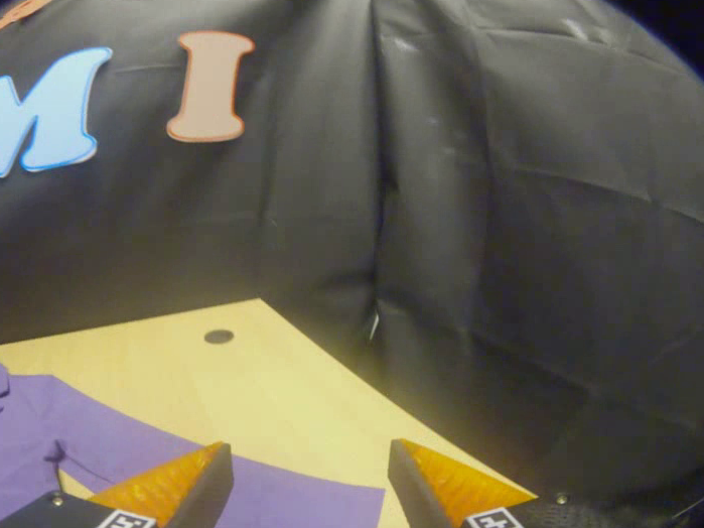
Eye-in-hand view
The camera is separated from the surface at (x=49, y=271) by 15.6 inches.
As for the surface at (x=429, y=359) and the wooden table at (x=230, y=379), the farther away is the surface at (x=429, y=359).
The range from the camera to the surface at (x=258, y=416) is 12.4 inches.
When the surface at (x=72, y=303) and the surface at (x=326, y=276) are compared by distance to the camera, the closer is the surface at (x=72, y=303).
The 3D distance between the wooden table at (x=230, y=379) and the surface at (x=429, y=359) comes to 16.9 inches.
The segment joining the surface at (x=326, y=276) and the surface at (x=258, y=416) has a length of 17.1 inches.
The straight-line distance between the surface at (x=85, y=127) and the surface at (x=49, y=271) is 12.0 inches.
